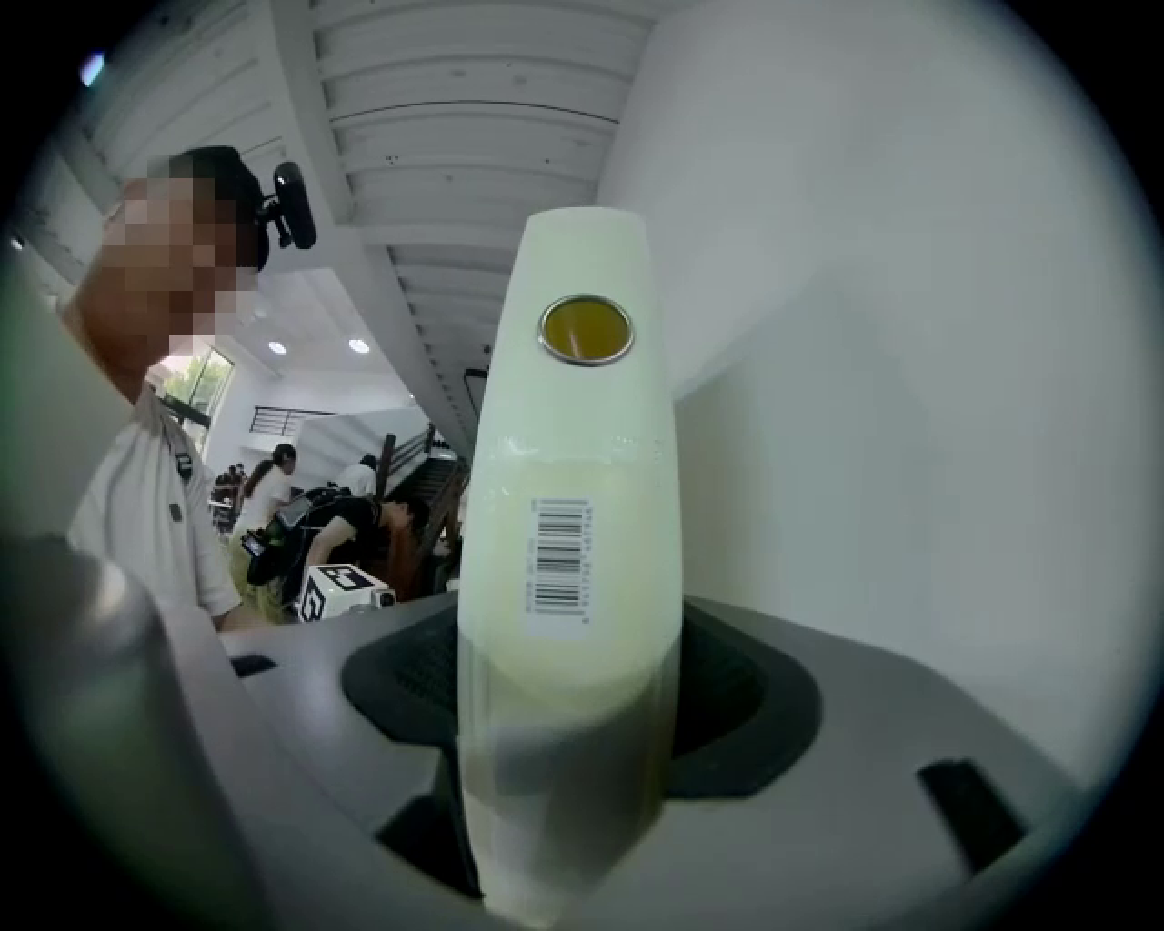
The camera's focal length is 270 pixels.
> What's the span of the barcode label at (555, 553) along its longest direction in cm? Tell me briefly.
3.7 centimetres.
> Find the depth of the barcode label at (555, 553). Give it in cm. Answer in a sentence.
I'd say 7.4 centimetres.
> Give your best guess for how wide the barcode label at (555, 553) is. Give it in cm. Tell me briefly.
Somewhere near 1.7 centimetres.
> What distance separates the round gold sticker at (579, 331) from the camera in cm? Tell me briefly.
About 9.4 centimetres from the camera.
